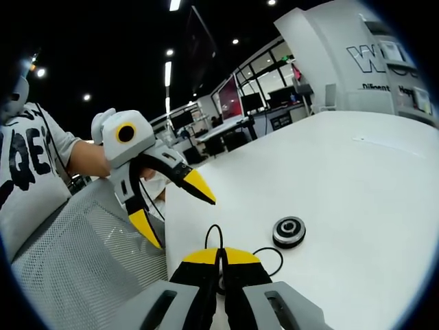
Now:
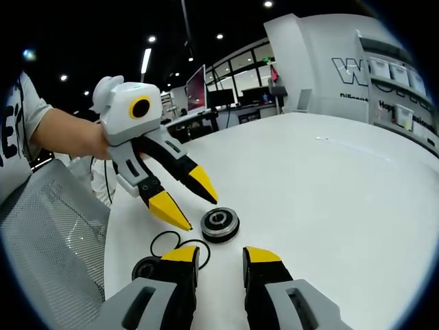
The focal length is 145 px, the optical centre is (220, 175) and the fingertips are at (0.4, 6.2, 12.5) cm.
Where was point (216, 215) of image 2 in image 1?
[286, 224]
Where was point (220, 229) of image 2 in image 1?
[291, 237]
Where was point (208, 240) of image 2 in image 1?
[278, 248]
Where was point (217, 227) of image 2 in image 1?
[288, 234]
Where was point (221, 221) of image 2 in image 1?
[291, 230]
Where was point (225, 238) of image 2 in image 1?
[293, 245]
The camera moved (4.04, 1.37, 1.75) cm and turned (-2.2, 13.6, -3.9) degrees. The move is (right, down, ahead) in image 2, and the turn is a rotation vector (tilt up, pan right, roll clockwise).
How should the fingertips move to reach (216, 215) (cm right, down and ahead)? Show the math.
Match in image 1: (286, 224)
Lens distortion: too large to triangulate
Depth ≈ 15.8 cm
Right of the camera ≈ -0.5 cm
Down from the camera ≈ 4.5 cm
From the fingertips = (right, down, depth) − fingertips = (-0.5, 4.5, 15.8) − (0.4, 6.2, 12.5) = (-0.9, -1.7, 3.3) cm
Would the fingertips close on that exact spot? no
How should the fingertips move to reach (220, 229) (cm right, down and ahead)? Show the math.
Match in image 1: (291, 237)
Lens distortion: too large to triangulate
Depth ≈ 14.1 cm
Right of the camera ≈ 0.0 cm
Down from the camera ≈ 5.6 cm
From the fingertips = (right, down, depth) − fingertips = (0.0, 5.6, 14.1) − (0.4, 6.2, 12.5) = (-0.4, -0.6, 1.6) cm
Would the fingertips close on that exact spot? no
